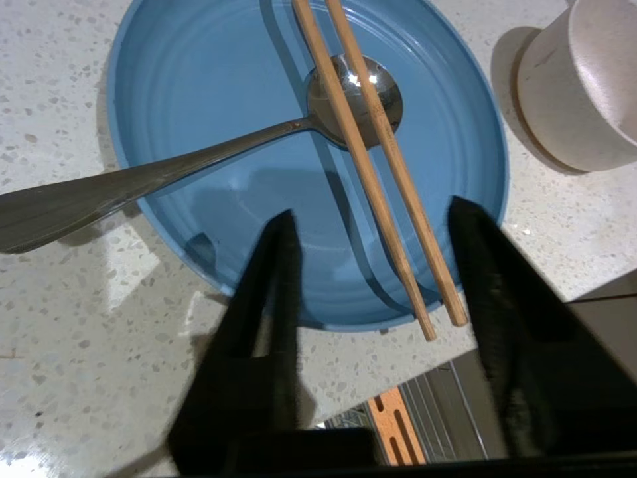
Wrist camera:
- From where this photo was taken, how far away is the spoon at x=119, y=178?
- Its depth is about 18.9 centimetres.
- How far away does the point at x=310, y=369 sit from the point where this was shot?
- Looks like 21.1 centimetres.
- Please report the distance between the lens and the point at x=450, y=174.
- Approximately 25.5 centimetres.
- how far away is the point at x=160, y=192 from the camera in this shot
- Its depth is about 19.9 centimetres.
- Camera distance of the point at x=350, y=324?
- Maybe 19.4 centimetres.
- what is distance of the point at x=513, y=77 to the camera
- I'd estimate 31.4 centimetres.
